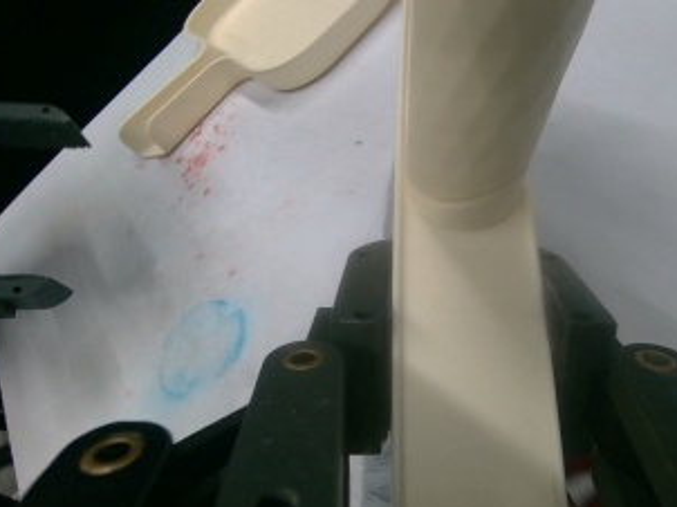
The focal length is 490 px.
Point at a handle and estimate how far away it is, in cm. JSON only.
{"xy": [167, 117], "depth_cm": 29.9}
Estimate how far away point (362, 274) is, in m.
0.095
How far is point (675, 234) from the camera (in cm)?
14.4
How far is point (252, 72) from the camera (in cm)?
27.5
